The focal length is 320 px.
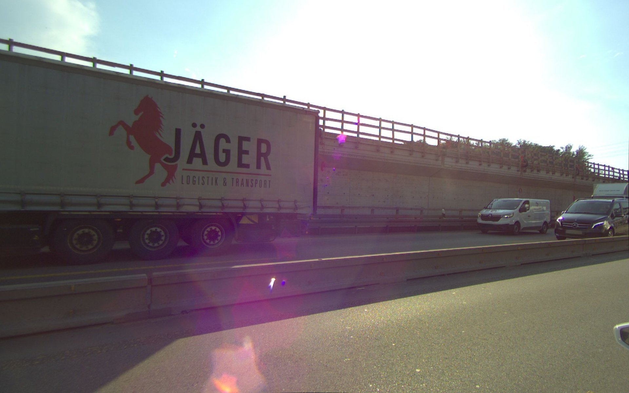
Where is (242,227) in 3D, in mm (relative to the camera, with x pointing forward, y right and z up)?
(8789, -2023, -739)

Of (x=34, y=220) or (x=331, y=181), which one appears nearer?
(x=34, y=220)

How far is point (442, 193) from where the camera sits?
23.7 meters

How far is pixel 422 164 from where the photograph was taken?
2128 cm

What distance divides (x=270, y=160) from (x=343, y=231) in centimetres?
704

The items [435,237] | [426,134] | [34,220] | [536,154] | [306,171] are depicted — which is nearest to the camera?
[34,220]

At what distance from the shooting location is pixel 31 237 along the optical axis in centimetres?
627

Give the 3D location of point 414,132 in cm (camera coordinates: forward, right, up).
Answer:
(2060, 626, 407)

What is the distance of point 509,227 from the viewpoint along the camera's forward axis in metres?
16.9

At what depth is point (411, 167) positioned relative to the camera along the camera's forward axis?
836 inches

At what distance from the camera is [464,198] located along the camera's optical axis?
25.0 meters

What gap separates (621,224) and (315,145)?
14999 mm

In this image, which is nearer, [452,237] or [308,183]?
[308,183]

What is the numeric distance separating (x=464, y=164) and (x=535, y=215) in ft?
21.1

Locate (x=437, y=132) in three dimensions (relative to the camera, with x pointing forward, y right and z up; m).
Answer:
(21.77, 8.14, 4.32)

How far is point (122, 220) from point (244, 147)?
3288 millimetres

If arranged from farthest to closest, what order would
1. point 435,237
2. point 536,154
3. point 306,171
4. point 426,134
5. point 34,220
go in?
1. point 536,154
2. point 426,134
3. point 435,237
4. point 306,171
5. point 34,220

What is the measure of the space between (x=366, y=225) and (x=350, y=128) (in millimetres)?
5355

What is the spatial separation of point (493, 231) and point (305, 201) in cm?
1228

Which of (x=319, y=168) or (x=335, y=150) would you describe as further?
(x=335, y=150)

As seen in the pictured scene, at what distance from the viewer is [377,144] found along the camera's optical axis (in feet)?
62.1

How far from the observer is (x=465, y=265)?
704cm

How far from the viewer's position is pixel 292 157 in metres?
9.10
